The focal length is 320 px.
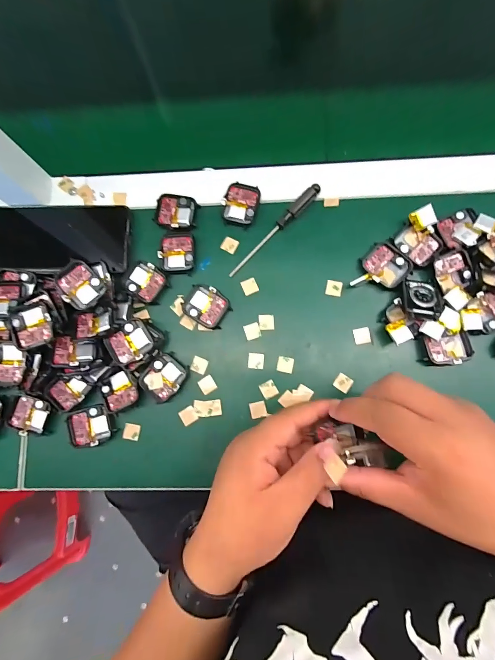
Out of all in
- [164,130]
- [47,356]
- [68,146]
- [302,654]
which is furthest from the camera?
[164,130]

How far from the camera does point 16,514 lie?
1.006m

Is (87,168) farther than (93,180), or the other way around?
(87,168)

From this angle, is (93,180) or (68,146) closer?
(93,180)

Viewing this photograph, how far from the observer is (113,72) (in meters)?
0.612

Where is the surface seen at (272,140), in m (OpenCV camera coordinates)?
(0.062, -0.468, 0.791)

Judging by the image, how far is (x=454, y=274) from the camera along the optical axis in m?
0.321

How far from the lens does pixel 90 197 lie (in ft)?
1.191

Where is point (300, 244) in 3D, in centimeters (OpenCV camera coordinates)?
(5.7, -9.1, 34.2)

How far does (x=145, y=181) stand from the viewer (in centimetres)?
36.7

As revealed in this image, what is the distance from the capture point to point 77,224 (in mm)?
419

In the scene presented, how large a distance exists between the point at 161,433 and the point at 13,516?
104.5 cm

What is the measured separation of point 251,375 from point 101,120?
1.987 ft

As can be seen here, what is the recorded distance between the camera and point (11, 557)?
1.012 m

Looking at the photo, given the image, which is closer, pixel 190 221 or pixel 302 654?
pixel 302 654

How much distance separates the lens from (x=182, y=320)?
0.340m

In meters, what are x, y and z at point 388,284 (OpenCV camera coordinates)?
(0.144, -0.046, 0.327)

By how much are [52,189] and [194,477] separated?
13.89 inches

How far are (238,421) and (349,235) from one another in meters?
0.227

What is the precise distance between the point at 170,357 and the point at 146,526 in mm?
264

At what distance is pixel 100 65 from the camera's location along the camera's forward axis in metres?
0.596

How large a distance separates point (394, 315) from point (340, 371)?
0.078m

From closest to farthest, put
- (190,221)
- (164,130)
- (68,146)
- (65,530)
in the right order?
(190,221) < (68,146) < (164,130) < (65,530)
